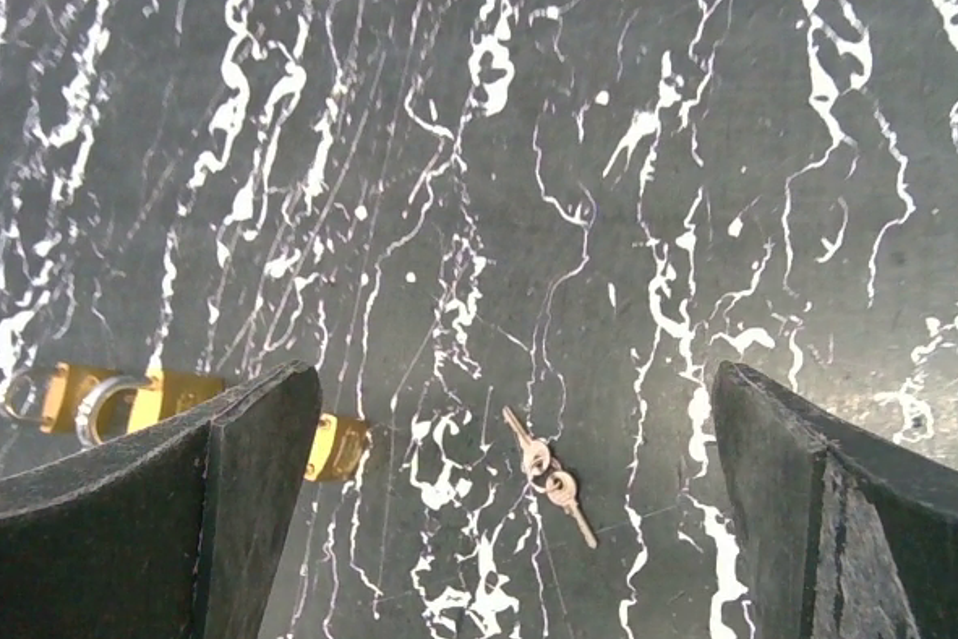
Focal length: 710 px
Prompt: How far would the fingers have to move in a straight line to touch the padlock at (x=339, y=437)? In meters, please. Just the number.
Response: 0.192

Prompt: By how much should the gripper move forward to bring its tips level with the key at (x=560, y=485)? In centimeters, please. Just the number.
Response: 4.5

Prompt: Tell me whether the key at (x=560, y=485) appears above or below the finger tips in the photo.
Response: below

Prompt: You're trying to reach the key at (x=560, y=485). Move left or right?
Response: right

